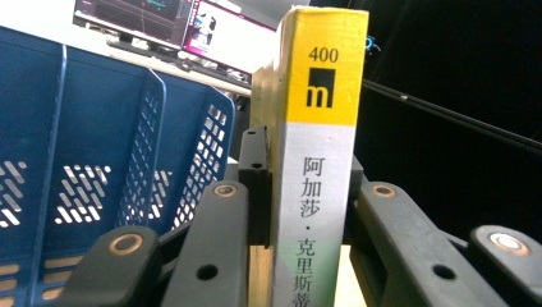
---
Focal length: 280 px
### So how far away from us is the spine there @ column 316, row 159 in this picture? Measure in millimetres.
71

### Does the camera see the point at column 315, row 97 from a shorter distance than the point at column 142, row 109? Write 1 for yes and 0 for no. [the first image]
1

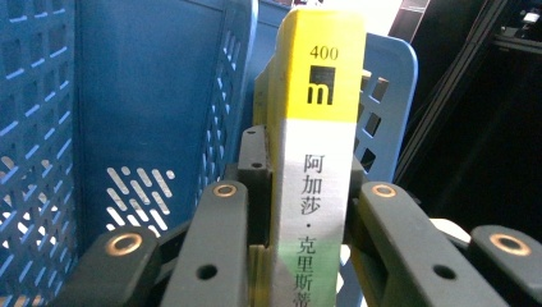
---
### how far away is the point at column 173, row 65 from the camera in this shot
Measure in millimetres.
179

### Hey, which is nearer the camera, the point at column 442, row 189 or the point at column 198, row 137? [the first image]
point at column 198, row 137

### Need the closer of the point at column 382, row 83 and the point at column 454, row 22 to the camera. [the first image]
point at column 454, row 22

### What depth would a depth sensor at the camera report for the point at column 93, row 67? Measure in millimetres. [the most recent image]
167

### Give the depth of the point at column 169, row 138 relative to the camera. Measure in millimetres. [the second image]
203

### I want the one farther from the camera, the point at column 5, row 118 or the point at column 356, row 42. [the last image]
point at column 5, row 118

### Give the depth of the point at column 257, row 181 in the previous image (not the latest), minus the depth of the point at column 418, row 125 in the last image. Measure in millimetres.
-1374

